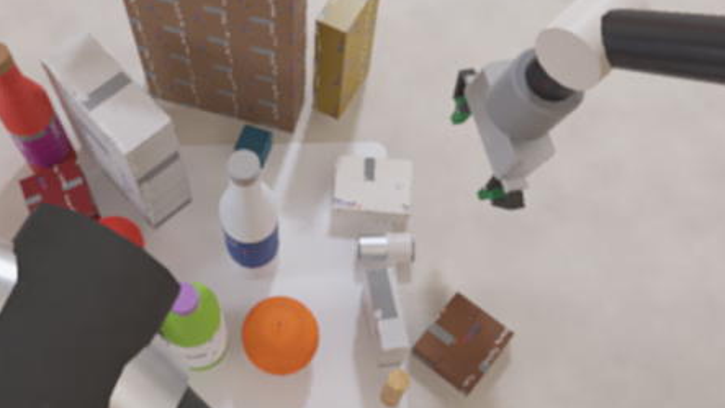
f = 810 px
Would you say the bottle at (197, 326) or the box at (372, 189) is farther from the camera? The box.
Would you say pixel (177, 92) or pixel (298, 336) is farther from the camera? Pixel (177, 92).
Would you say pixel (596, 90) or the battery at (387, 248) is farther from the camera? Pixel (596, 90).
